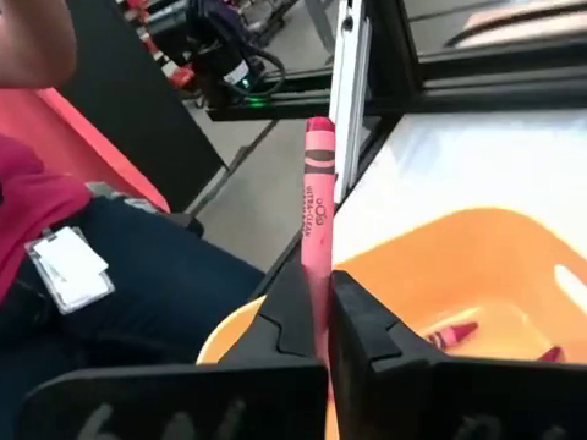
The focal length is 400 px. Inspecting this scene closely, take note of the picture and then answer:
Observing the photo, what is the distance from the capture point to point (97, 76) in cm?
152.6

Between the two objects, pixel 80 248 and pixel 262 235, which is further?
pixel 262 235

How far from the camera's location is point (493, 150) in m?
0.279

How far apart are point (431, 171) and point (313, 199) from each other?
21.2 centimetres

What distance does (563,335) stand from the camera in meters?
0.163

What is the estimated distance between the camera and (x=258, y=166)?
5.717 ft

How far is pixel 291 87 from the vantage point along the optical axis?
456 mm

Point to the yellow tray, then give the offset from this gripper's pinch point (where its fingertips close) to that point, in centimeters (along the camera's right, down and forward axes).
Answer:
(497, 262), offset (8.5, 0.0, 7.2)

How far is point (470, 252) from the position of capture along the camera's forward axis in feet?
0.599

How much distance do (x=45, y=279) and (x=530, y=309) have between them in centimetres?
49.3

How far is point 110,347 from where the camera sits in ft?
1.611

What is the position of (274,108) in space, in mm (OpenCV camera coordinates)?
(-22, -124, 441)

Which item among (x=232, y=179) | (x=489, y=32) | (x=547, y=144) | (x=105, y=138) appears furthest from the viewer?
(x=232, y=179)

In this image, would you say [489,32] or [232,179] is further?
[232,179]

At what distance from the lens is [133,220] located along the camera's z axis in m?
0.562

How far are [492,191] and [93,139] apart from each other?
4.507ft

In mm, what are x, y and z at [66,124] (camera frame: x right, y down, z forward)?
(-797, -337, 1355)

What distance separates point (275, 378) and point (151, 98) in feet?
6.015

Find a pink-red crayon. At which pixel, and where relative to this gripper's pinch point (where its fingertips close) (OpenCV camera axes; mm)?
[319,183], offset (0, -28, -7)
